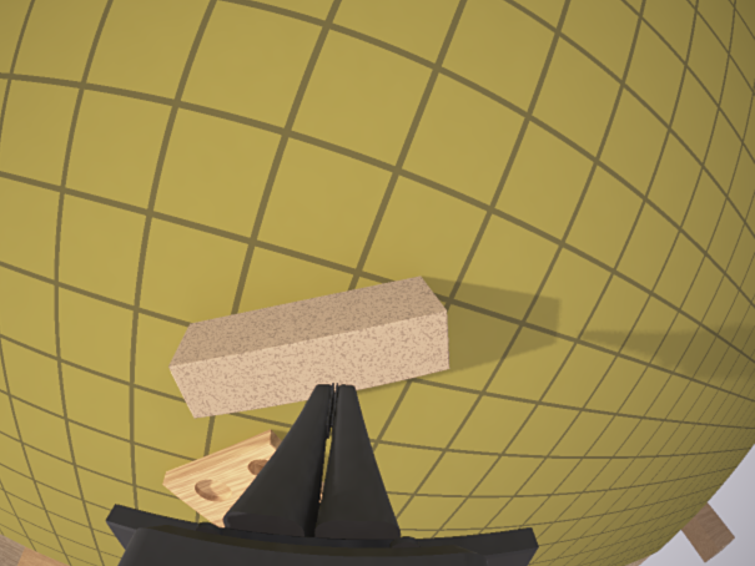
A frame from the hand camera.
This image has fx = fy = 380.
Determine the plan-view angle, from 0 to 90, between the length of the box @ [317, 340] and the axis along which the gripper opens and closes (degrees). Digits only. 9
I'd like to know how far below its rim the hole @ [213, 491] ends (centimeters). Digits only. 0.5
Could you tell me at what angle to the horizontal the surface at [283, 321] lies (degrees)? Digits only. 90
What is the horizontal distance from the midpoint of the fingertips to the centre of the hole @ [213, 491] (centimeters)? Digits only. 16.2
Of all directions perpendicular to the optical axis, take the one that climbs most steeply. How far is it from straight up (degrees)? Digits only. 65
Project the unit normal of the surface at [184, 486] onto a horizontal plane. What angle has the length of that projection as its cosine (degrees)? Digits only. 90
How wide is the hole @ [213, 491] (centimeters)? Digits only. 2.7
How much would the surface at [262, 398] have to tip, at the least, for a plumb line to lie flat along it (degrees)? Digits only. 90
